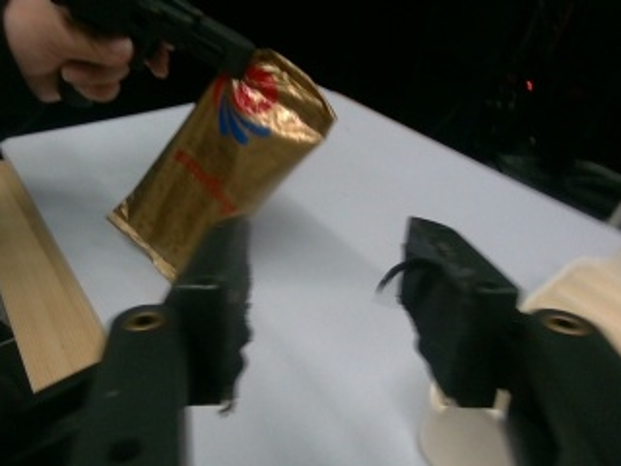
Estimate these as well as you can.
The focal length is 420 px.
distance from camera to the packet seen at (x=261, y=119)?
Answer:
The depth is 11.2 inches.
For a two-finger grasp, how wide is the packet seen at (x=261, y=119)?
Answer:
roughly 3.4 inches
